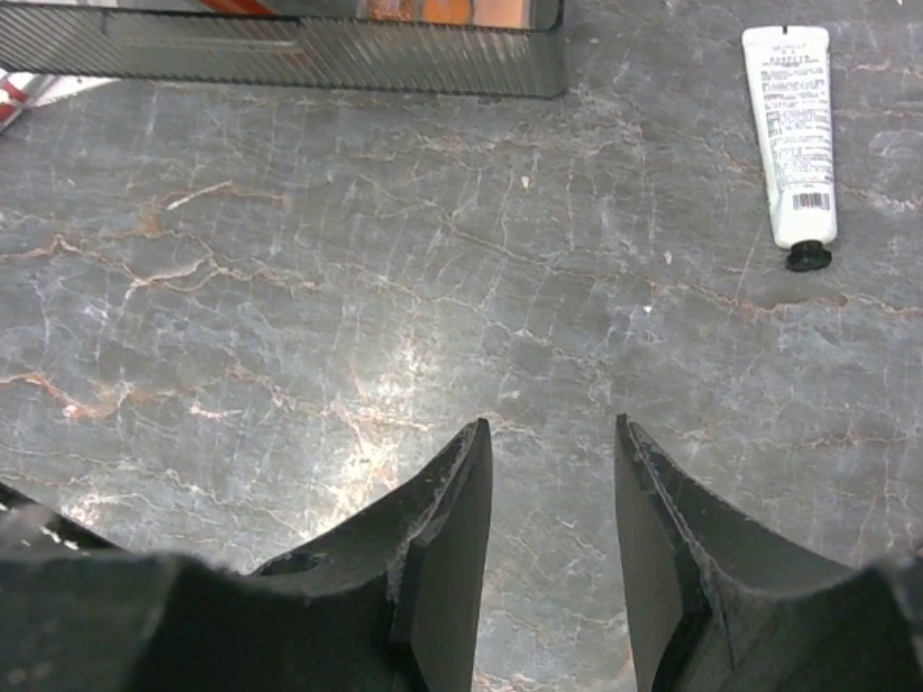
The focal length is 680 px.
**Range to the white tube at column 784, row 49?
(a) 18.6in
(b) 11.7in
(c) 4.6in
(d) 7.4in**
(b) 11.7in

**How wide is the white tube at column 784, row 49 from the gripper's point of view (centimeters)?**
2.8cm

